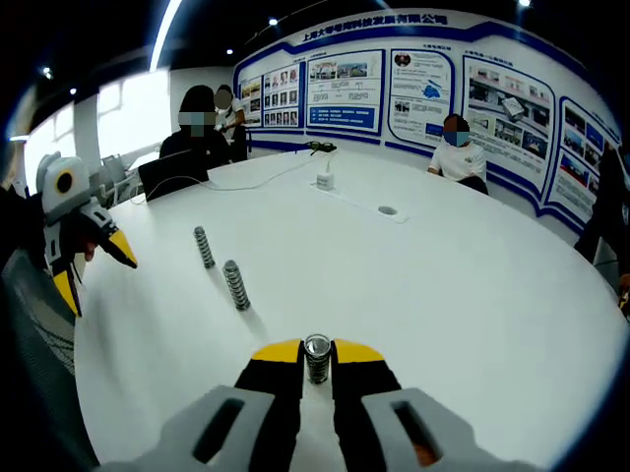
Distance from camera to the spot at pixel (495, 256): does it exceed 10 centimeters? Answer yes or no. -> yes
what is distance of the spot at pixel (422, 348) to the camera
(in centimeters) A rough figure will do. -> Estimated at 16 centimeters.
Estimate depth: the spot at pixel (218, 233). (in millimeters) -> It's about 321 millimeters away.
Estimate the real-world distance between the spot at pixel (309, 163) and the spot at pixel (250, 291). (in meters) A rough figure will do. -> 0.64 meters
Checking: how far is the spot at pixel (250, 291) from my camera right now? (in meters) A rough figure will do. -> Close to 0.22 meters.
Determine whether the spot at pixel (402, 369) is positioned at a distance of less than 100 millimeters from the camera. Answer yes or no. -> no
